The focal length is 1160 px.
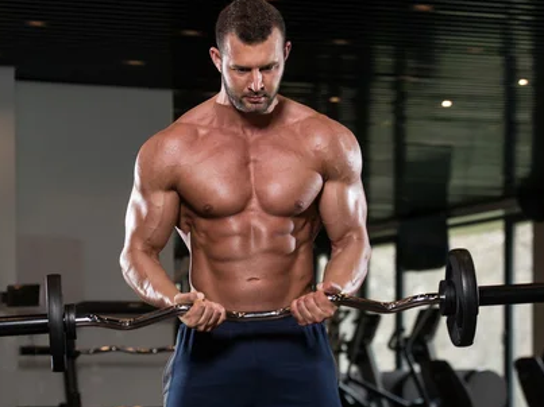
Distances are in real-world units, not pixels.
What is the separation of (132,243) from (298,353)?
0.43 metres

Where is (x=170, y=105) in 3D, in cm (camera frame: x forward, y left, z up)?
(737, 64, 62)

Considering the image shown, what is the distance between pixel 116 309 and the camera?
6244 mm

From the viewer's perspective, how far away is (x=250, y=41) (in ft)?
7.42

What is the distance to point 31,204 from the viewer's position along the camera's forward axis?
22.9 feet

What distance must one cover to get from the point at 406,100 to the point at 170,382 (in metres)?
5.65

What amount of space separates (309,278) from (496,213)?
11490mm

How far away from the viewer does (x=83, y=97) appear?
7180 millimetres

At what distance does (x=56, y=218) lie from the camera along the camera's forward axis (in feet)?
23.0

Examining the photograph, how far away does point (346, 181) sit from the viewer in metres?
2.57

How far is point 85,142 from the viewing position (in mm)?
7140

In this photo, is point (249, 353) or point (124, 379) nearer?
point (249, 353)

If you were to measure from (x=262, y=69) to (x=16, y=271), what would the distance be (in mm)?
4842

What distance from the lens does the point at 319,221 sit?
265 centimetres

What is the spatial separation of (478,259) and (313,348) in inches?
481

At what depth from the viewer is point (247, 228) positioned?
2.52 m

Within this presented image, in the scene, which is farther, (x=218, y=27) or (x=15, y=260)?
(x=15, y=260)

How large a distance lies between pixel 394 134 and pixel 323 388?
690cm

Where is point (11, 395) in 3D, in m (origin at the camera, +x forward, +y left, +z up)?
(6.53, 1.48, -1.09)

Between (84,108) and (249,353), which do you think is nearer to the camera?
(249,353)

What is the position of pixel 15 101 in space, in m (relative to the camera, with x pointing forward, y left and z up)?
(6.95, 1.54, 0.61)
